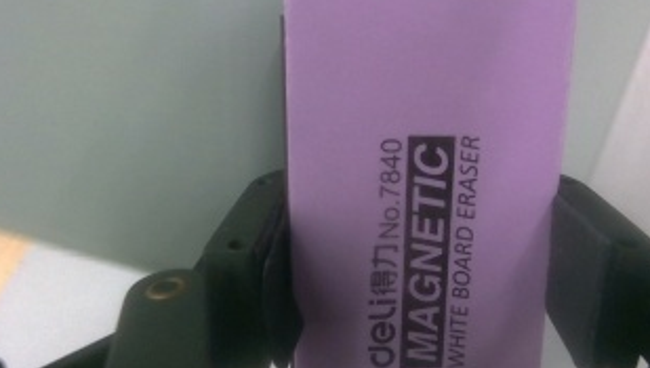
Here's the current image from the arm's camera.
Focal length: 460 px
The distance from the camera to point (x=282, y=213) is 8 cm.
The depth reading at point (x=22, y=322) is 31 cm.
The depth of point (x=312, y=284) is 8 cm.
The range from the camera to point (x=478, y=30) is 8 cm.
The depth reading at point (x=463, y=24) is 8 cm.
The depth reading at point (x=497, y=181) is 8 cm.
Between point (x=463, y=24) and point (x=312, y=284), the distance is 5 cm.
